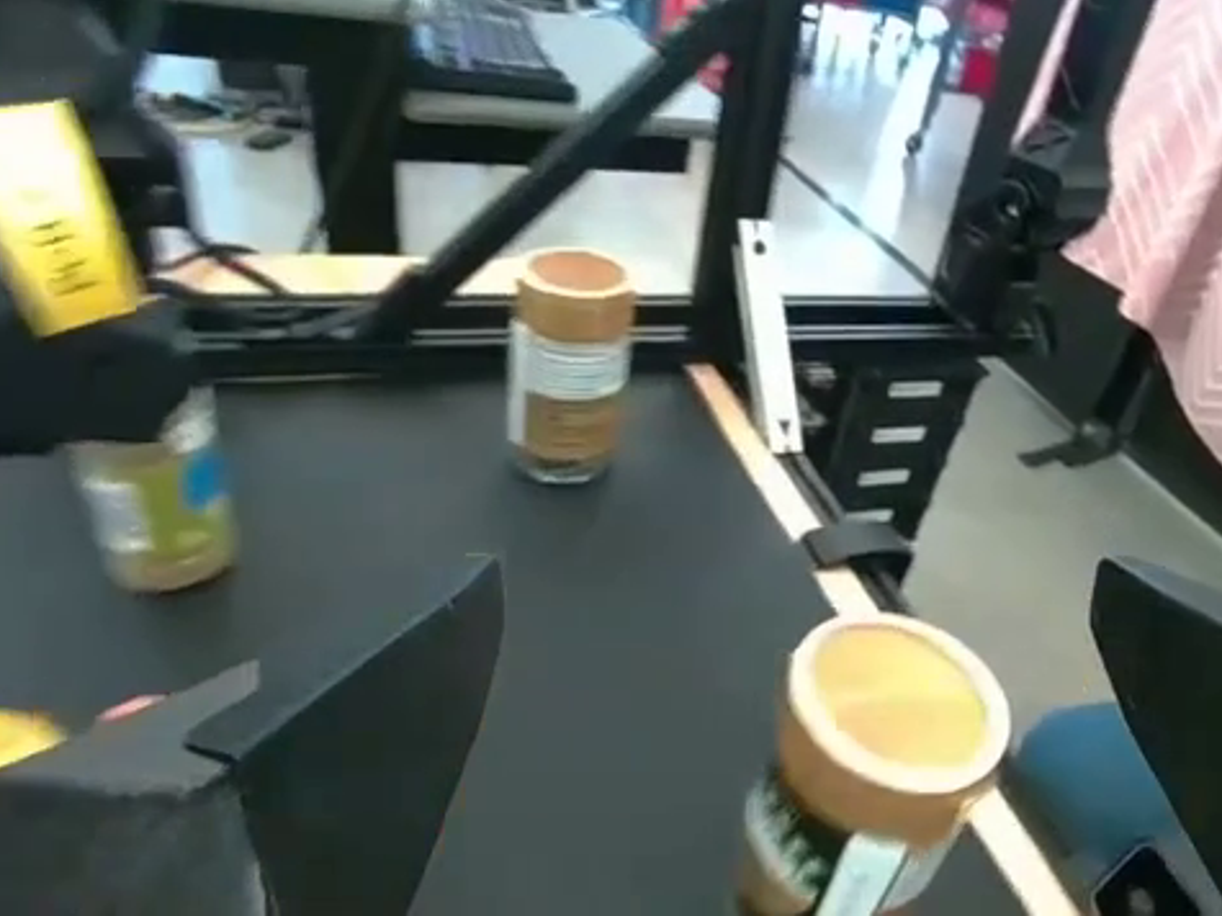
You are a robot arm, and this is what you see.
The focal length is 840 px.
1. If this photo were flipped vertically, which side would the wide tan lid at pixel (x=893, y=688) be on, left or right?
Right.
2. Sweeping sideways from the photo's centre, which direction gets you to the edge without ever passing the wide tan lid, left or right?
Left.
